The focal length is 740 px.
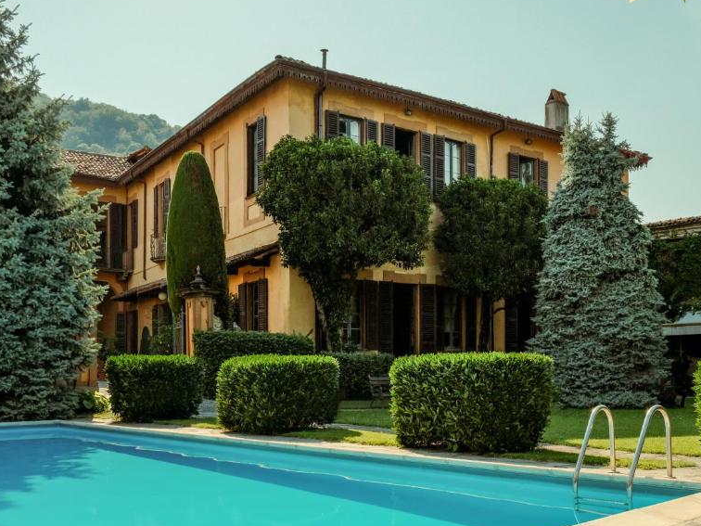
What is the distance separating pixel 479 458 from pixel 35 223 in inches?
438

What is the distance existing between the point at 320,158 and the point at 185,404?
6.11 m

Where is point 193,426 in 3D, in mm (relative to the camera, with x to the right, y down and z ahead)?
(-2609, 2719, 12438)

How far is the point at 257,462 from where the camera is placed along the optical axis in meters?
10.1

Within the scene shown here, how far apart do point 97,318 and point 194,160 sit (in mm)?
4661

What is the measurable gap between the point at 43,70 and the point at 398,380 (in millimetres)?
10928

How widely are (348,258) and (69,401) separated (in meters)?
6.55

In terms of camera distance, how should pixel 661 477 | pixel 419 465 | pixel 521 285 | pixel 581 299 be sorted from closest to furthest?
1. pixel 661 477
2. pixel 419 465
3. pixel 581 299
4. pixel 521 285

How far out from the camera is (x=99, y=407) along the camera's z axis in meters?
16.1

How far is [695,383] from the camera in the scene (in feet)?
24.7

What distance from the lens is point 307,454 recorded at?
9.67m

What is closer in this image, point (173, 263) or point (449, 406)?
point (449, 406)

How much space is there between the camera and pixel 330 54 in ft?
59.6

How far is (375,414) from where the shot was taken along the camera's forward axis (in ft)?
46.1

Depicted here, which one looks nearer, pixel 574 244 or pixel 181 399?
pixel 181 399

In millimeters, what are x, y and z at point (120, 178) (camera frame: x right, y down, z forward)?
(-8677, -3183, 28512)

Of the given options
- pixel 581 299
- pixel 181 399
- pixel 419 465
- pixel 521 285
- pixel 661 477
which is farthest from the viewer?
pixel 521 285

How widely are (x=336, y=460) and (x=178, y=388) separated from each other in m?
5.30

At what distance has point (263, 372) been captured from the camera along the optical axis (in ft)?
36.1

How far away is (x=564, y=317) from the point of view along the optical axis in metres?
16.8

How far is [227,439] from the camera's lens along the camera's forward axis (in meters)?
10.6

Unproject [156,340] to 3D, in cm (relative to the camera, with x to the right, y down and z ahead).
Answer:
(-534, 215, 2067)

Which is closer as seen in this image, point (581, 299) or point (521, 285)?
point (581, 299)
